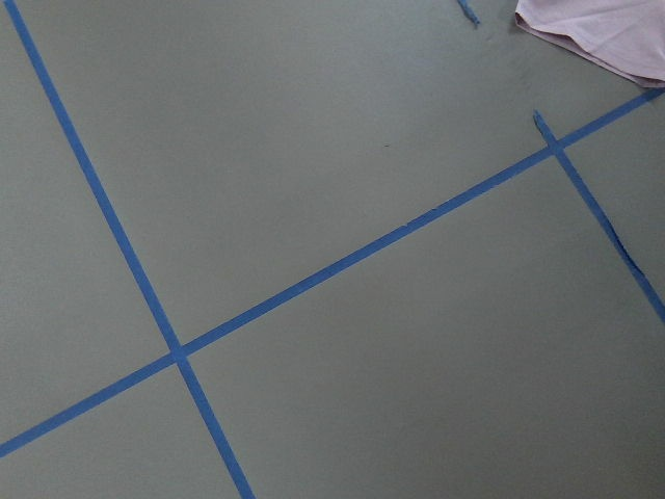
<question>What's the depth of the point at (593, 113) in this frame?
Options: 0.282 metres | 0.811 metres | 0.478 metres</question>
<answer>0.478 metres</answer>
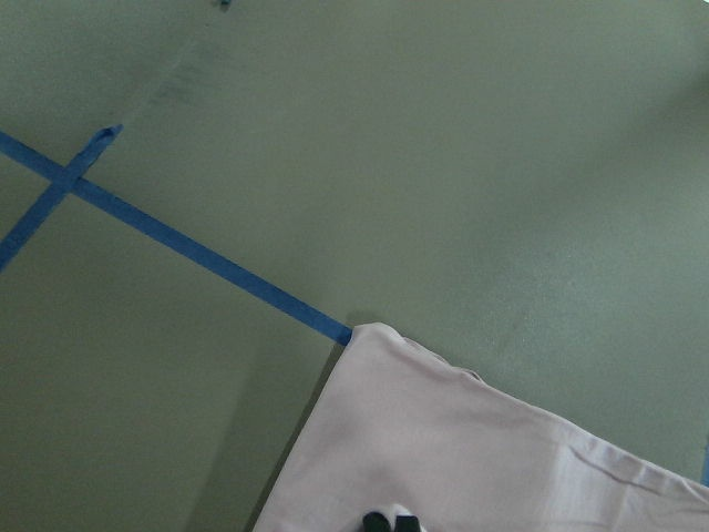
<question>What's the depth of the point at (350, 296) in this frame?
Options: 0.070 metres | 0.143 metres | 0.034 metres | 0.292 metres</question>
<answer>0.292 metres</answer>
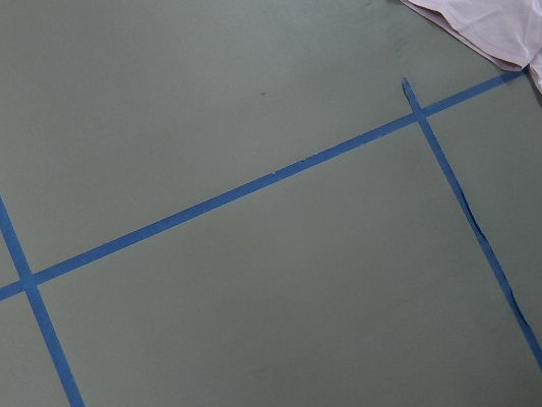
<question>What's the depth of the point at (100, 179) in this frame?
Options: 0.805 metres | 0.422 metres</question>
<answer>0.422 metres</answer>
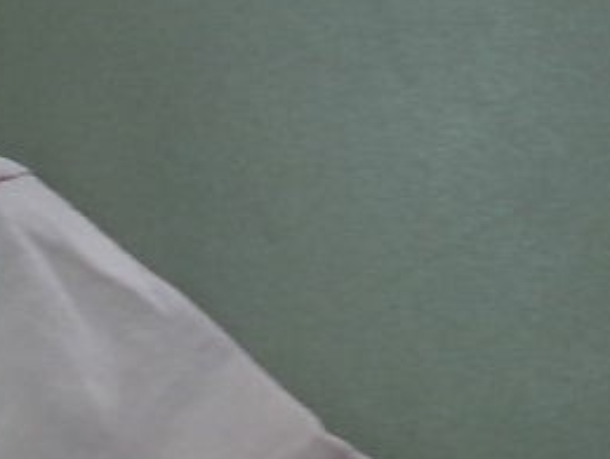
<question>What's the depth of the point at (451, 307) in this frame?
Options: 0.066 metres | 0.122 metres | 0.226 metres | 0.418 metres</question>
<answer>0.226 metres</answer>
